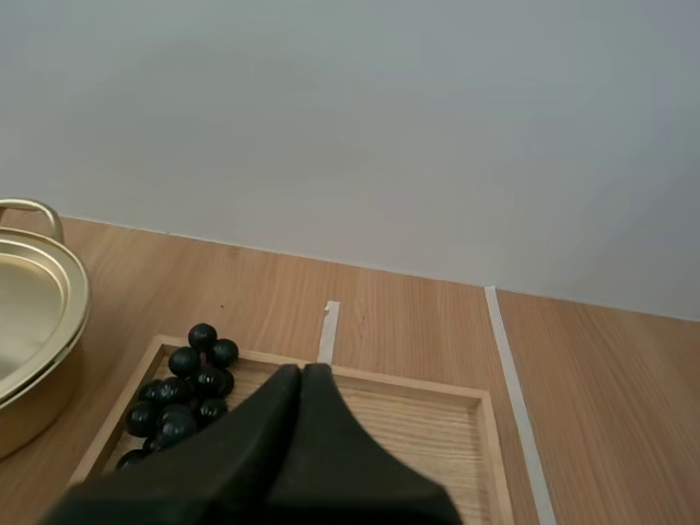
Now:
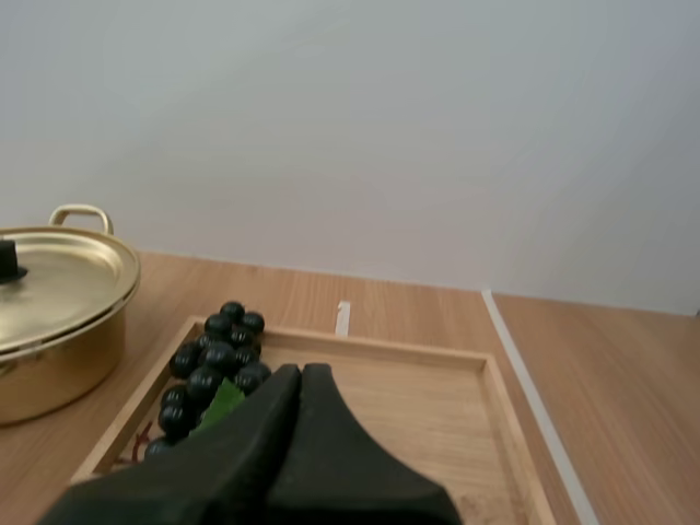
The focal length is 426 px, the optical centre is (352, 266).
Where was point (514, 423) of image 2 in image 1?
[503, 490]
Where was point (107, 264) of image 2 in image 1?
[53, 280]
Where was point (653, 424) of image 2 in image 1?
[649, 474]
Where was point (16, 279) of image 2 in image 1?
out of view
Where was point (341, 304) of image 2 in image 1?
[329, 305]
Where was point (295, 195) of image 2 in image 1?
[281, 176]
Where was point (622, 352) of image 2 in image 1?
[627, 375]
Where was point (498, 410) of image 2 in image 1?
[487, 465]
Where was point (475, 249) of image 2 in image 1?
[482, 245]
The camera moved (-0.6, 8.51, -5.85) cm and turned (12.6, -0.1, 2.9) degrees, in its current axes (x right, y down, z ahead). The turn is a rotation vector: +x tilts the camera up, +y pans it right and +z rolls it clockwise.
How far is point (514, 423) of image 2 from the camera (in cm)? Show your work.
Same point in image 1: (503, 490)
Lens distortion: small
Without the rotation = (503, 490) rotated by (-12.6, 0.1, -2.9) degrees = (543, 618)
Disparity in y = 618 − 423 = 195 px
Pixels from centre = 618 − 266 = 352 px
Depth = (focal length × move down − pixels from centre × move ahead) / disparity = (426 × 8.51 − 352 × (-5.85)) / 195 = (3625.26 − (-2059.2)) / 195 = 5684.46 / 195 = 29.2 cm
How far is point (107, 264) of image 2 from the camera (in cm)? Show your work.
Same point in image 1: (53, 280)
Lens distortion: small
Without the rotation = (53, 280) rotated by (-12.6, 0.1, -2.9) degrees = (47, 392)
Disparity in y = 392 − 264 = 128 px
Pixels from centre = 392 − 266 = 126 px
Depth = (focal length × move down − pixels from centre × move ahead) / disparity = (426 × 8.51 − 126 × (-5.85)) / 128 = (3625.26 − (-737.1)) / 128 = 4362.36 / 128 = 34.1 cm
